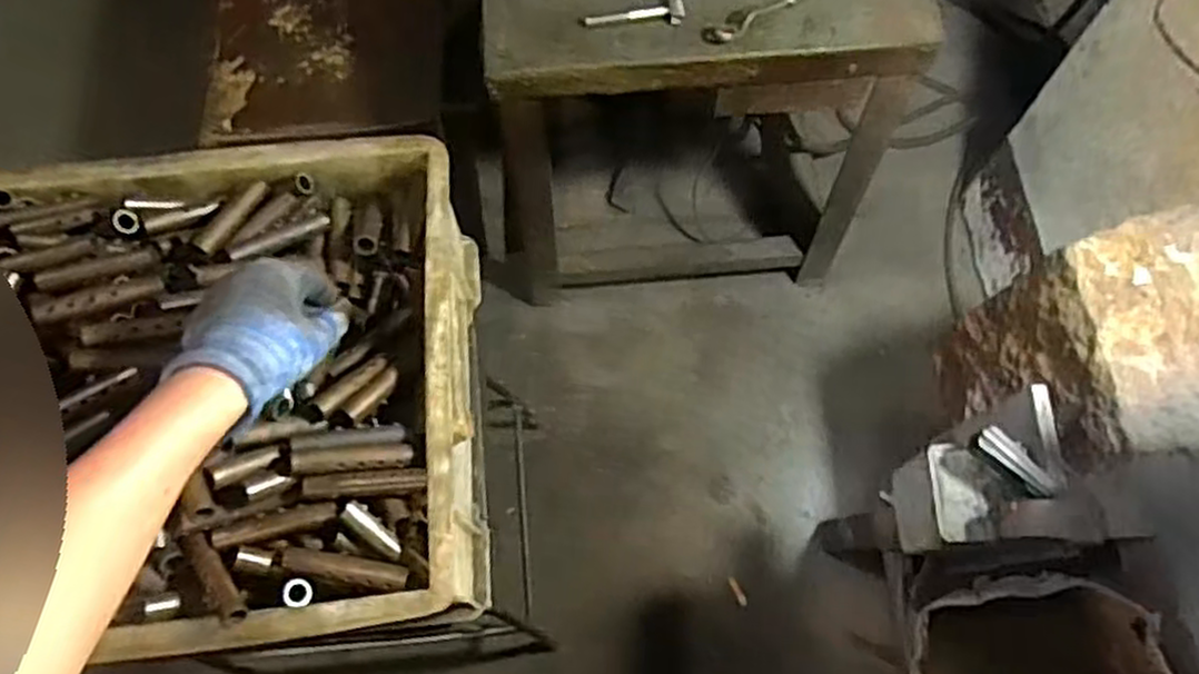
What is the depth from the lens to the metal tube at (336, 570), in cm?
51.0
